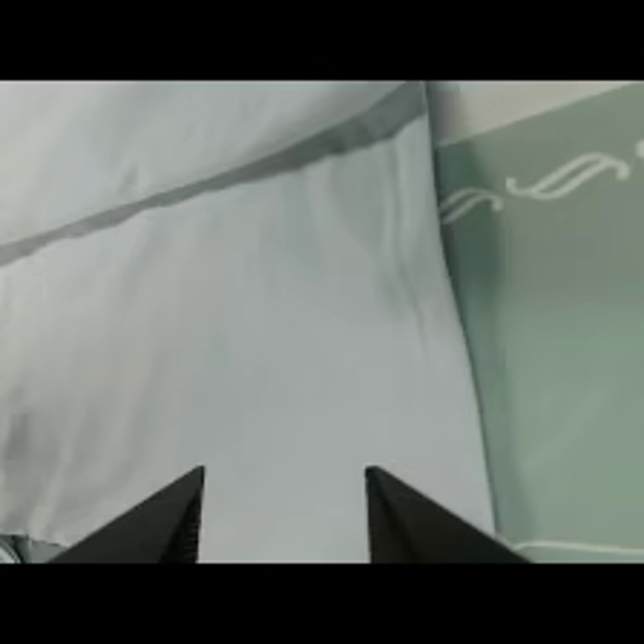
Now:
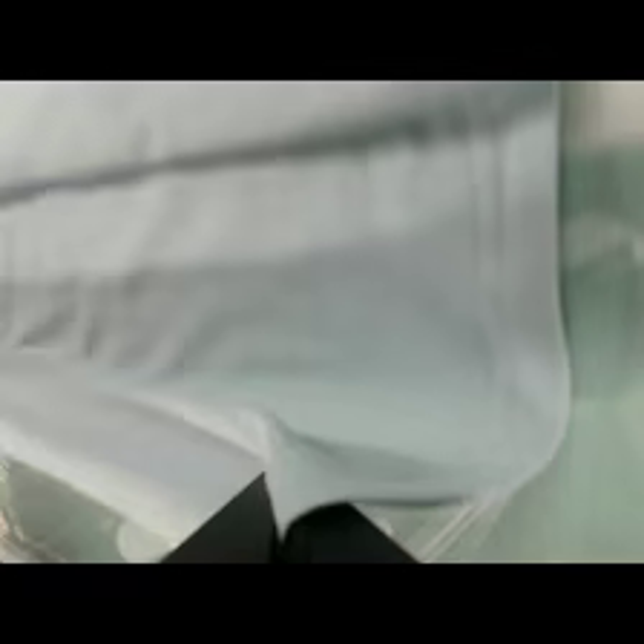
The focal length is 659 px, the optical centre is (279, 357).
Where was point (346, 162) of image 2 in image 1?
[298, 165]
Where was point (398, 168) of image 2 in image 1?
[338, 163]
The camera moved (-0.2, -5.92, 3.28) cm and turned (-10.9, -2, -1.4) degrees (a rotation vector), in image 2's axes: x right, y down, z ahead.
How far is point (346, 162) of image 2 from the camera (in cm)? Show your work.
Same point in image 1: (298, 165)
Lens distortion: small
Corrected for the turn = (298, 165) rotated by (10.9, 2, 1.4) degrees = (330, 20)
Shift in y = 20 - 162 = -142 px
Pixels from centre = 20 - 357 = -337 px
Depth = (focal length * move down - pixels from centre * move ahead) / shift = (659 * (-5.92) - (-337) * 3.28) / (-142) = (-3901.28 - (-1105.36)) / (-142) = -2795.92 / (-142) = 19.7 cm
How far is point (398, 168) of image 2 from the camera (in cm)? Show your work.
Same point in image 1: (338, 163)
Lens distortion: small
Corrected for the turn = (338, 163) rotated by (10.9, 2, 1.4) degrees = (374, 18)
Shift in y = 18 - 168 = -150 px
Pixels from centre = 18 - 357 = -339 px
Depth = (focal length * move down - pixels from centre * move ahead) / shift = (659 * (-5.92) - (-339) * 3.28) / (-150) = (-3901.28 - (-1111.92)) / (-150) = -2789.36 / (-150) = 18.6 cm
